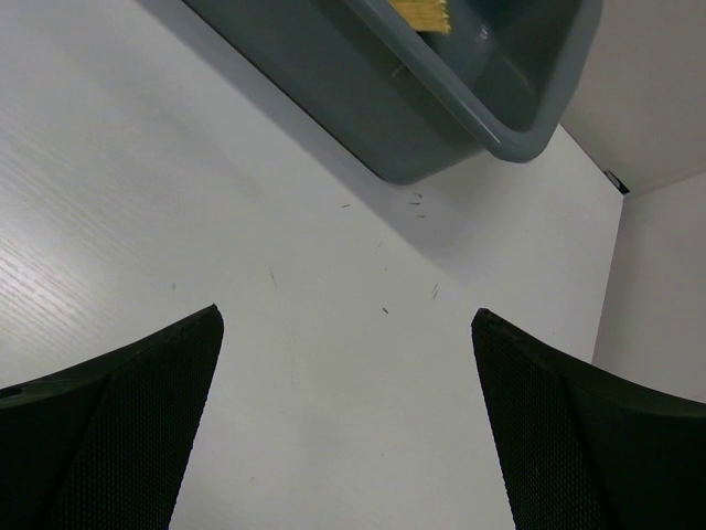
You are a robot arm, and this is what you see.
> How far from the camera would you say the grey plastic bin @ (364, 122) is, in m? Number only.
0.354
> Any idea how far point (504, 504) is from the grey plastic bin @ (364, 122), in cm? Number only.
36.0
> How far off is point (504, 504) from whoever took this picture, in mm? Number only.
390
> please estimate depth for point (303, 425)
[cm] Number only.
31.5
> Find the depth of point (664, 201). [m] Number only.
0.612
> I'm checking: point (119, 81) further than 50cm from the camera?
No.
